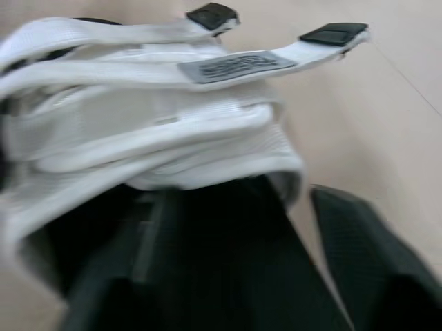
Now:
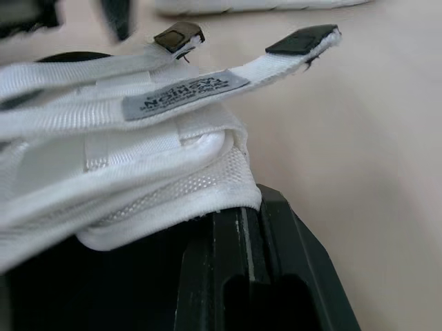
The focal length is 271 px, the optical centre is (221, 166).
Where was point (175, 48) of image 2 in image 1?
moved
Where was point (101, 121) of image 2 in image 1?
moved
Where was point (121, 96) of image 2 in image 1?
moved
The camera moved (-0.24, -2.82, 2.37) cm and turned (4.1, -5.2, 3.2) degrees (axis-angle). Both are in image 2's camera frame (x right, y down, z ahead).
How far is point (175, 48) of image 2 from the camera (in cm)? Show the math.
Match in image 1: it moved, so can't triangulate
Depth by eye ~ 10.9 cm
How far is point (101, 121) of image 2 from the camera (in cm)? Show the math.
Match in image 1: it moved, so can't triangulate
Depth by eye ~ 7.2 cm
